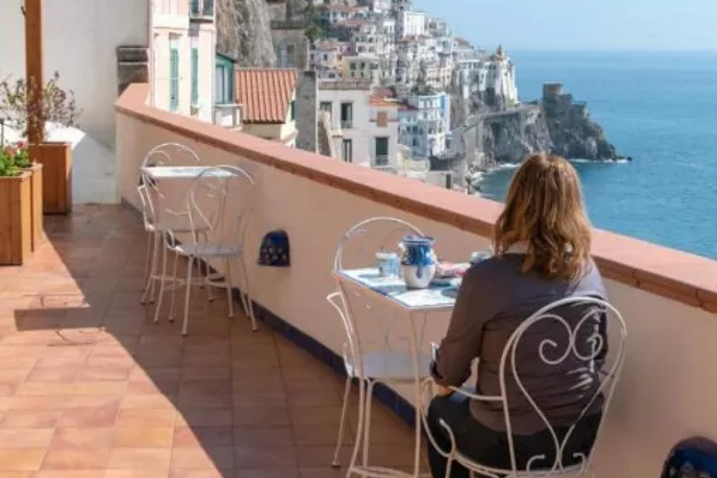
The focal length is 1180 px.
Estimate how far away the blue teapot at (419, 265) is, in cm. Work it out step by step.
Endpoints: (418, 234), (418, 289)
Physical size ≈ 17.9 cm
Size in the image = 289 - 234 = 55 px
Depth = focal length · physical size / size in the image = 1180 · 17.9 / 55 = 384.0 cm
